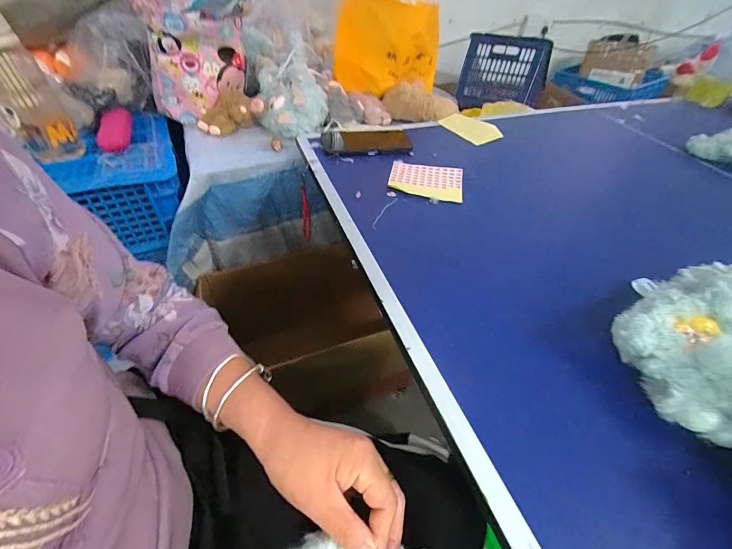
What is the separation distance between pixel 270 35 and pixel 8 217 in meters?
0.885

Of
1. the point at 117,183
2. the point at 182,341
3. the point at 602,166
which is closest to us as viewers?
the point at 182,341

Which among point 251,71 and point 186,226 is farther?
point 251,71

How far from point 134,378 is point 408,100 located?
0.704m

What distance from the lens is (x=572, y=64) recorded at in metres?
2.046

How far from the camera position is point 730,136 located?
2.147 ft

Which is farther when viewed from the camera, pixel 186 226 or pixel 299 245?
pixel 299 245

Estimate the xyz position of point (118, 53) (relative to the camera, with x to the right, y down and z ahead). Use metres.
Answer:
(-0.484, -0.432, 0.653)

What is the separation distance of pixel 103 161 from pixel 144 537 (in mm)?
584

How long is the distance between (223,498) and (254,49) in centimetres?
86.4

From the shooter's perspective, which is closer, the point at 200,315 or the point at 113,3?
the point at 200,315

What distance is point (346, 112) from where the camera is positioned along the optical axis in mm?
715

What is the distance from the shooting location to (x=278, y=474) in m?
0.266

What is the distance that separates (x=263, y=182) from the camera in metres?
0.639

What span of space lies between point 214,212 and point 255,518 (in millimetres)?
525

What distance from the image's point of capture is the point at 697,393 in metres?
0.271

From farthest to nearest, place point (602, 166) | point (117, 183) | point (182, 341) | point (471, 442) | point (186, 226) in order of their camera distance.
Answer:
point (602, 166)
point (186, 226)
point (117, 183)
point (182, 341)
point (471, 442)

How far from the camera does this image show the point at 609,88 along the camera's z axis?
6.158ft

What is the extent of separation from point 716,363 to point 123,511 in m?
0.483

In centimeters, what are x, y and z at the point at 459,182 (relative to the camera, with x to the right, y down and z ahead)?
(15.8, -15.5, 56.7)

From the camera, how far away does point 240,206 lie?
2.181 ft

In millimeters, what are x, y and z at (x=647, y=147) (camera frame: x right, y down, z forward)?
(586, -266, 696)

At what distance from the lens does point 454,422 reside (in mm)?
288
